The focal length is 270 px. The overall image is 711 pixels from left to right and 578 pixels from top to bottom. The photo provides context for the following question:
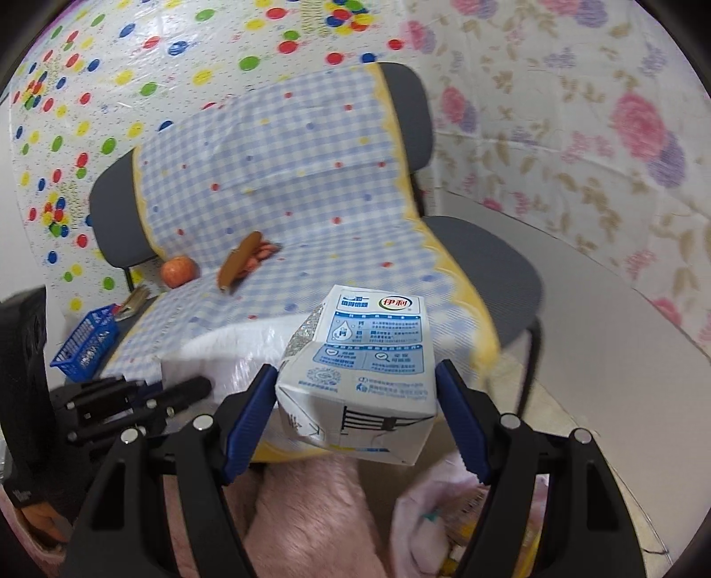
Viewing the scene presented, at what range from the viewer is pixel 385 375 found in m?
0.109

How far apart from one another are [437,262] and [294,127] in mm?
372

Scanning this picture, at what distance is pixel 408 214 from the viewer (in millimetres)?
525

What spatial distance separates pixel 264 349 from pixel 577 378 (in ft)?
2.231

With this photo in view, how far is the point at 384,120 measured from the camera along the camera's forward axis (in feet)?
1.463

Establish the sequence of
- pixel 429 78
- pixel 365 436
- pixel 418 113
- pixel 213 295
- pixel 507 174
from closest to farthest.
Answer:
pixel 365 436
pixel 213 295
pixel 418 113
pixel 507 174
pixel 429 78

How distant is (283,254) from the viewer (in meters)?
0.476

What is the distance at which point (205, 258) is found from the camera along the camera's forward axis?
536mm

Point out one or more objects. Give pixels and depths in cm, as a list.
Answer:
- crushed blue-and-white milk carton (359, 374): 11.0 cm

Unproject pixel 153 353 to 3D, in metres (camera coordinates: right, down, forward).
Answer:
(-0.287, 0.076, 0.307)

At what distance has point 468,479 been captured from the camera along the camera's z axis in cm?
31.3

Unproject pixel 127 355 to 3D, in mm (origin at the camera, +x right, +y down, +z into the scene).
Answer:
(-371, 90, 325)

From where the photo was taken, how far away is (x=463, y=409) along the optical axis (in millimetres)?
83

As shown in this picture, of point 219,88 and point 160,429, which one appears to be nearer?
point 160,429

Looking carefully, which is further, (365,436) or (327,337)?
(327,337)

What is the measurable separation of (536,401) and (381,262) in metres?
0.598

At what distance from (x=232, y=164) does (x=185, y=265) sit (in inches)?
9.14

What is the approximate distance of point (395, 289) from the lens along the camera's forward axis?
1.068 ft
